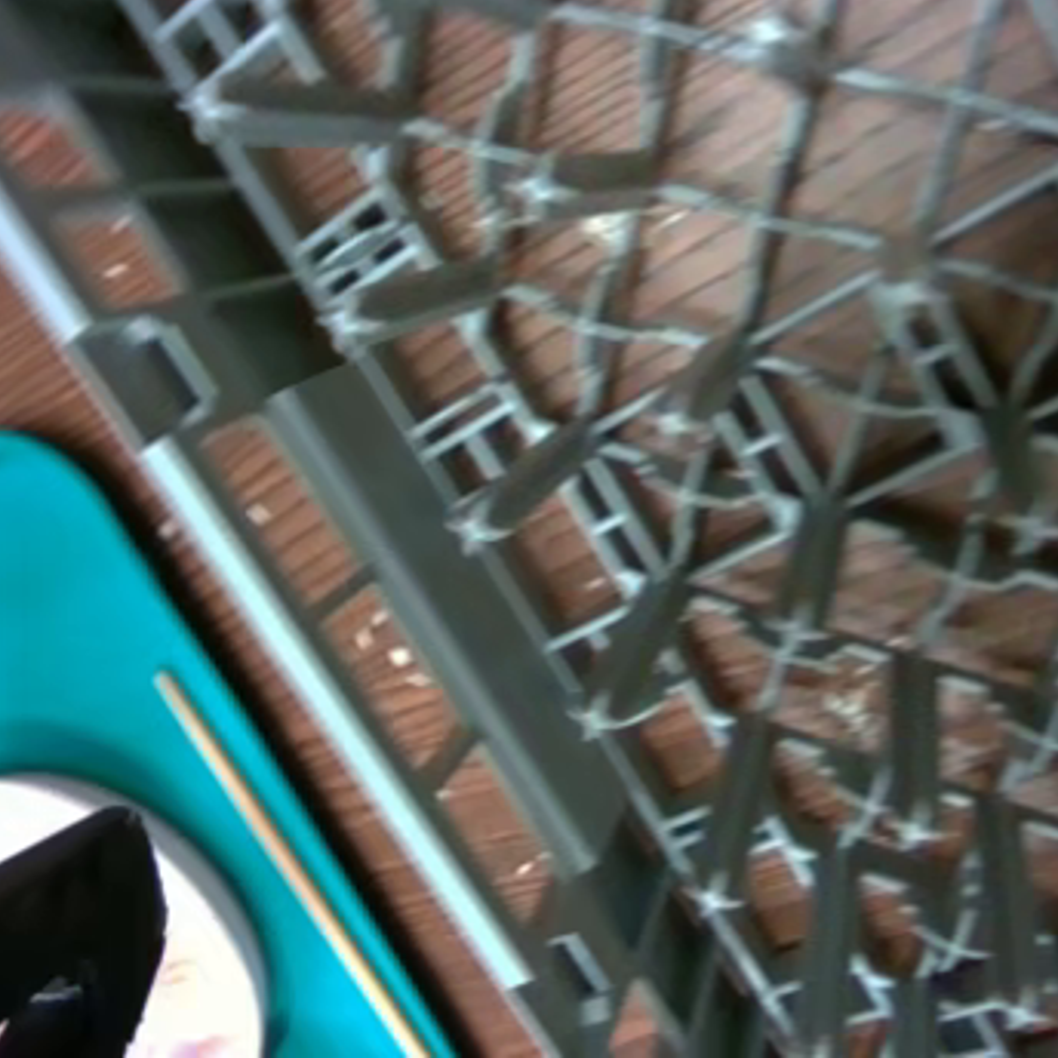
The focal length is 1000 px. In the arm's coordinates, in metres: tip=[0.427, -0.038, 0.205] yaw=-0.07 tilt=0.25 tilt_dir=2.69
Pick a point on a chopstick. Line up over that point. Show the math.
Chopstick: pixel (198, 733)
Spot straight below the gripper: (803, 398)
Error right in the image ~ -0.223 m
Error up in the image ~ -0.149 m
Image right, in the arm's axes = (cos(yaw), sin(yaw)) = (cos(-0.07), sin(-0.07)) = (0.998, -0.070)
Image up, in the arm's axes = (-sin(yaw), cos(yaw)) = (0.070, 0.998)
Move = error right * image right + error up * image up = -0.223 * (0.998, -0.070) + (-0.149) * (0.070, 0.998) = (-0.233, -0.133) m
New position = tip + move = (0.427, -0.038) + (-0.233, -0.133) = (0.194, -0.171) m
Length of the move = sqrt((-0.233)**2 + (-0.133)**2) = 0.268 m
Lined up already (within 0.02 m)? 0.268 >= 0.02, so no
